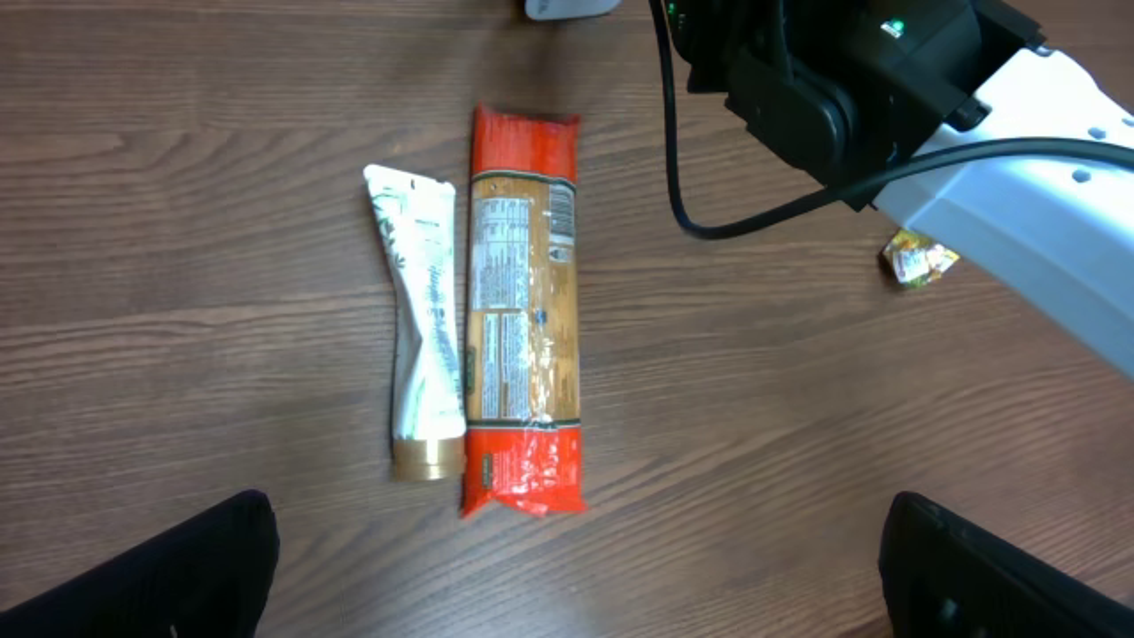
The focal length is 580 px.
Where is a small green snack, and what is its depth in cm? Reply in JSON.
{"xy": [922, 261], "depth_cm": 52.9}
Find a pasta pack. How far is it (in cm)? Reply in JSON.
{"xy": [523, 346], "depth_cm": 40.6}
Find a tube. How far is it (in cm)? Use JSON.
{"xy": [422, 319], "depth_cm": 37.4}
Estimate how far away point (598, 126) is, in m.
0.487
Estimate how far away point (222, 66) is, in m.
0.405
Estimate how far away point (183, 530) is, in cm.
7.8
